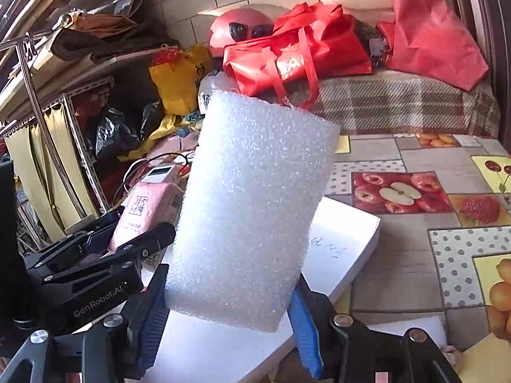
Query: Wider than 0.03 m? I mean the white foam block @ [260, 171]. (yes/no)
Result: Yes.
Query: At what distance from the camera does the box @ [205, 362] appear?
Result: Approx. 0.211 m.
Query: Need depth of the white foam block @ [260, 171] from the camera.
Result: Approx. 0.087 m.
